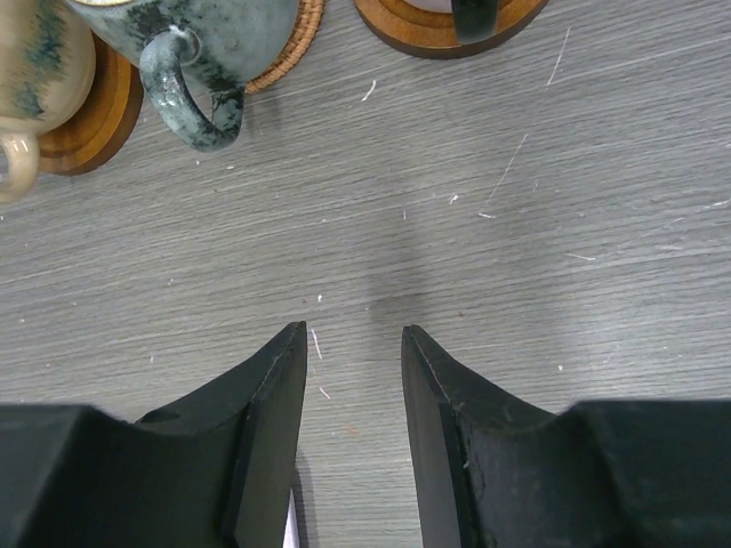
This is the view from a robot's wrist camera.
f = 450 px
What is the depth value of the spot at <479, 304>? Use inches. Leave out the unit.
8.7
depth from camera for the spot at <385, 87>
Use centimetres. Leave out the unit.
23.2
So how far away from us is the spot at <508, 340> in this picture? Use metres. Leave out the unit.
0.218
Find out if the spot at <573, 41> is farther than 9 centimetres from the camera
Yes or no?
yes
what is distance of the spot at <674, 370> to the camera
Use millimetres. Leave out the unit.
200
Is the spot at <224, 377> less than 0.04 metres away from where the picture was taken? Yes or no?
no
